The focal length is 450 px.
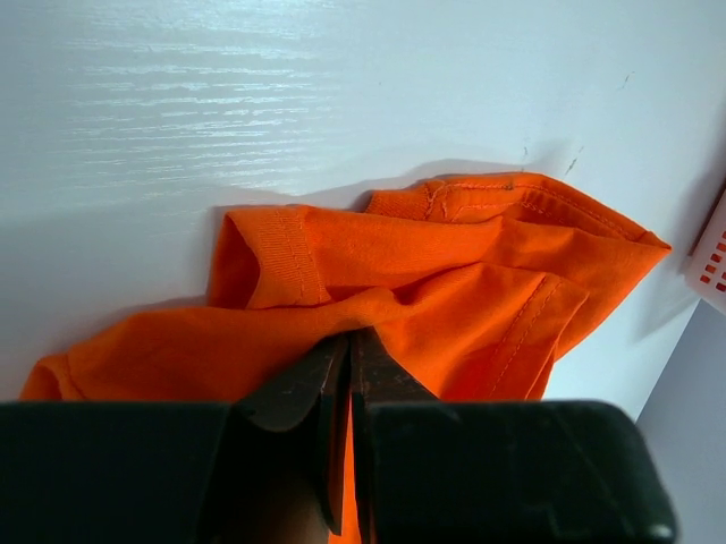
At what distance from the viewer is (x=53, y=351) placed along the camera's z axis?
0.314 feet

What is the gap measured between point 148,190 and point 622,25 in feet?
0.617

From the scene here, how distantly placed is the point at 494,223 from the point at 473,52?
2.27 inches

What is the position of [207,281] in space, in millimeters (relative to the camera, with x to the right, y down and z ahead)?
(-40, 1, 111)

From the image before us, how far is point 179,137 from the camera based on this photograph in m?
0.092

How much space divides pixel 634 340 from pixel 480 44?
0.386 metres

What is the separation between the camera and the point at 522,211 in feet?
0.565

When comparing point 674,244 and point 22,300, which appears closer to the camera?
point 22,300

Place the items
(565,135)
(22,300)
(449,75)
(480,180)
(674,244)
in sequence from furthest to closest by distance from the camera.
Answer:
(674,244) → (565,135) → (480,180) → (449,75) → (22,300)

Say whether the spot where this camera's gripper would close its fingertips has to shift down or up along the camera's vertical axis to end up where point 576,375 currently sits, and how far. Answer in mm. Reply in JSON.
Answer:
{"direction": "down", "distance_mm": 61}

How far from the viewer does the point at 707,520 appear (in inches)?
25.92

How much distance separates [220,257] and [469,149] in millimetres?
91

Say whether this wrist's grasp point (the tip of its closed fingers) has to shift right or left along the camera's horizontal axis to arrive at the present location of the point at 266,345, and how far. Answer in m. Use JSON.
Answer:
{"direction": "left", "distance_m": 0.020}

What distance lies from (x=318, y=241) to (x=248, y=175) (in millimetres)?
25

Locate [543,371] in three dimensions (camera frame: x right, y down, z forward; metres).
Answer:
(0.073, 0.038, 0.180)

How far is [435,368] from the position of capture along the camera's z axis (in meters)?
0.166

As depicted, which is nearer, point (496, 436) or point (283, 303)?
point (496, 436)

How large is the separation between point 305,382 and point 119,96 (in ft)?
0.213

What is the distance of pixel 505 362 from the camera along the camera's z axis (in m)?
0.178

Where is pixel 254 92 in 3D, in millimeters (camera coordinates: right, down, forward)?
(-25, -41, 98)

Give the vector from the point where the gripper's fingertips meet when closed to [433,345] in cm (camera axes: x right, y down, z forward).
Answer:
(3.0, 0.7, 0.8)

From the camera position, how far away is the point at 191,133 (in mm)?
93

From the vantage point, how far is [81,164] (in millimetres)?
83

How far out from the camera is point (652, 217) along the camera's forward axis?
0.976 feet

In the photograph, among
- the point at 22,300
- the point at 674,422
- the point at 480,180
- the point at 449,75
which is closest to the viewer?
the point at 22,300

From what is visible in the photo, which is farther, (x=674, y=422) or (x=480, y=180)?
(x=674, y=422)

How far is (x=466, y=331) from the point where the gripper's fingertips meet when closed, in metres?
0.044
